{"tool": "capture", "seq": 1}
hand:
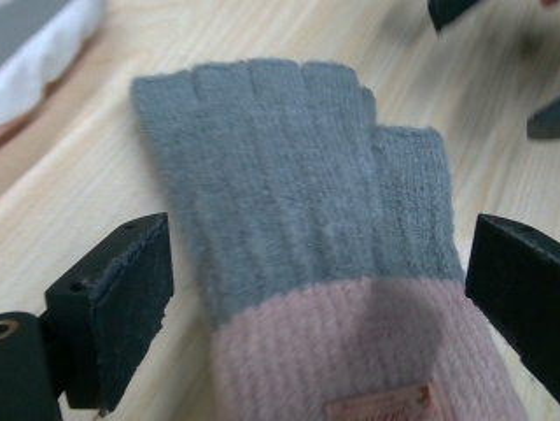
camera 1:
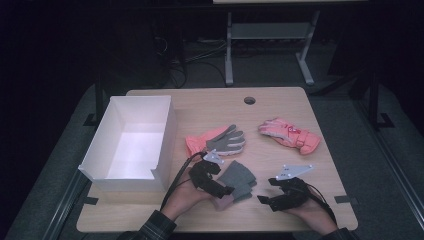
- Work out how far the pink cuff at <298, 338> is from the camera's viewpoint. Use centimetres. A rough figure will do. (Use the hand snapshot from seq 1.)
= 11
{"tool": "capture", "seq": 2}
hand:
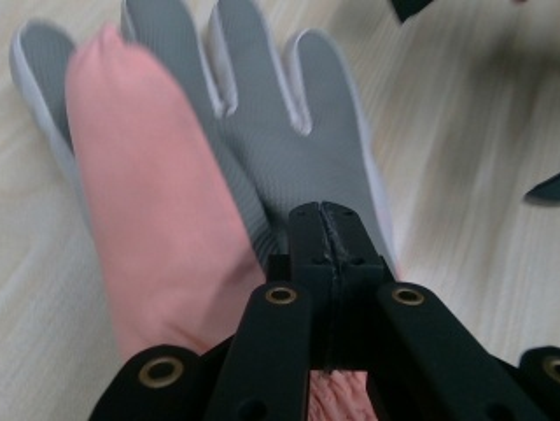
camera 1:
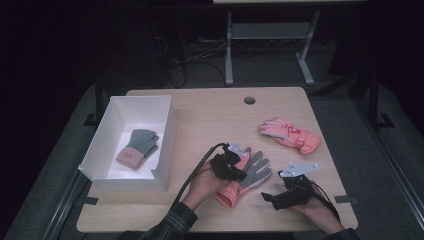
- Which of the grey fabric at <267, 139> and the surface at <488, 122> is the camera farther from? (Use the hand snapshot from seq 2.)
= surface at <488, 122>
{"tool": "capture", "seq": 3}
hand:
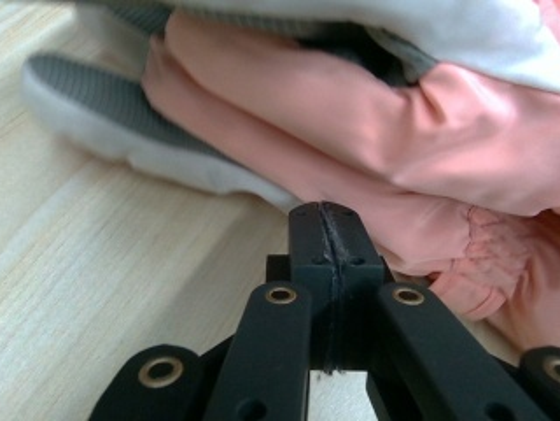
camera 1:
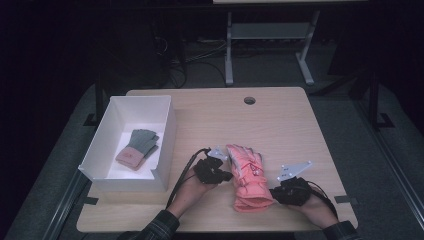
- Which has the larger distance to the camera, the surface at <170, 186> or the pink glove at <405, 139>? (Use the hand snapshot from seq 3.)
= surface at <170, 186>
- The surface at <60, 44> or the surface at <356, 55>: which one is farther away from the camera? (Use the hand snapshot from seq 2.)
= surface at <356, 55>
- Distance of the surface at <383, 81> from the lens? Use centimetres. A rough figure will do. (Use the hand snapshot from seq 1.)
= 19
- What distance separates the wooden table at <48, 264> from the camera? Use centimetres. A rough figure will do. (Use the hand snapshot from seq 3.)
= 12
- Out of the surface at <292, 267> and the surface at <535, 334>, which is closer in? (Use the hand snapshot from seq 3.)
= surface at <292, 267>
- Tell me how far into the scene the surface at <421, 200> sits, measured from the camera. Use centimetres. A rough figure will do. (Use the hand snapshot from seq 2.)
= 16
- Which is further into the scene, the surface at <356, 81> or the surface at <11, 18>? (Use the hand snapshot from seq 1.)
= surface at <356, 81>
